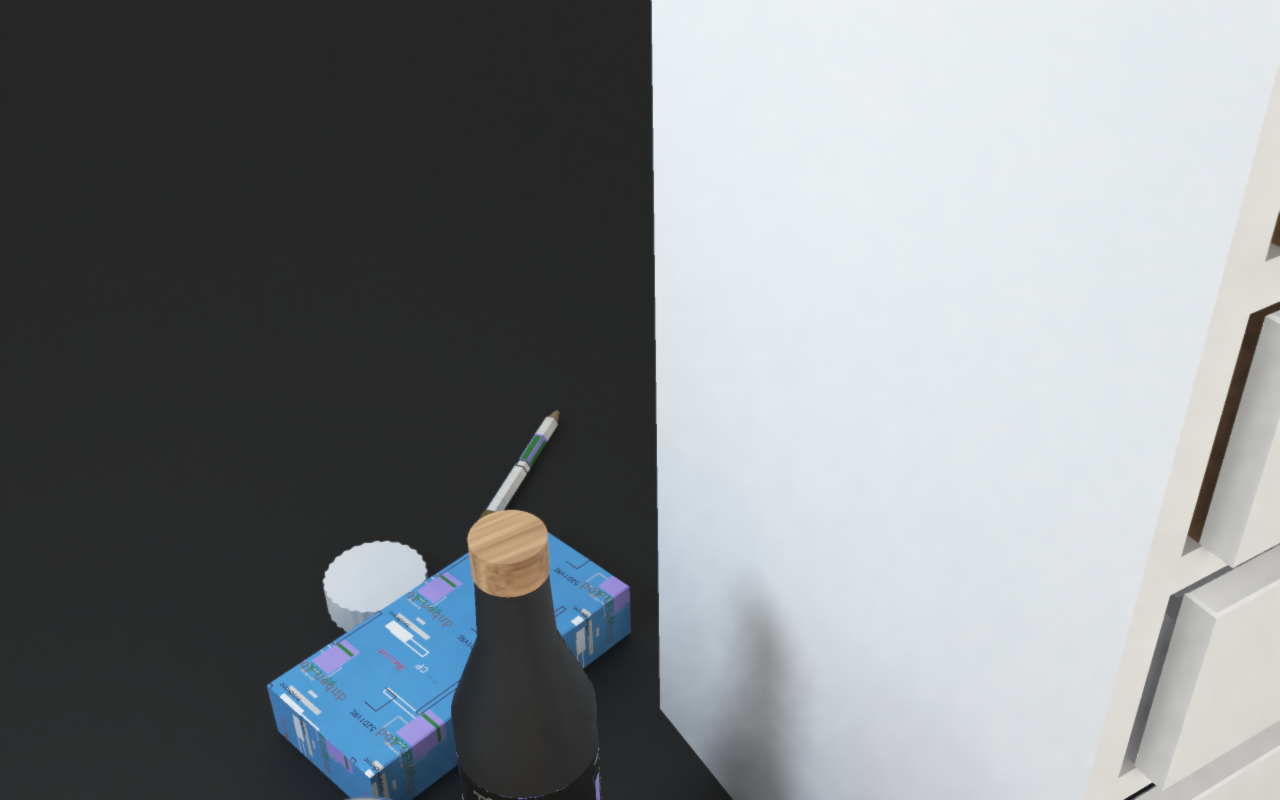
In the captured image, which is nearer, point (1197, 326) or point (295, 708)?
point (1197, 326)

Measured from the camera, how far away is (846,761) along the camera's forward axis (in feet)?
1.970

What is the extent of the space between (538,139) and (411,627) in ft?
2.134

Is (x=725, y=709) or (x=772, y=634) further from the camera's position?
(x=725, y=709)

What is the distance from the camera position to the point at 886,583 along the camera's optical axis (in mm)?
526

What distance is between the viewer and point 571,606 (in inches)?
30.78

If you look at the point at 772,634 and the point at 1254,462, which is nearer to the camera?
the point at 1254,462

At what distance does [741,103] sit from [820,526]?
0.164 meters

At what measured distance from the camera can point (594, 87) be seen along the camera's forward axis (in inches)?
55.11

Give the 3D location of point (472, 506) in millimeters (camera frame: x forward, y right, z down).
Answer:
(906, -105, 67)

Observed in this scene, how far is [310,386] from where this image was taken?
1.012m

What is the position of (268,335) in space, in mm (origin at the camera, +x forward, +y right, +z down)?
(1064, -274, -48)

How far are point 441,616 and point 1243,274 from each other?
20.43 inches

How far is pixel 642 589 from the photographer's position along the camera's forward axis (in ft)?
2.770

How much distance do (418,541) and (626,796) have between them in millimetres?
231

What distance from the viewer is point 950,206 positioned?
16.71 inches

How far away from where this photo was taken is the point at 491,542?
0.538m
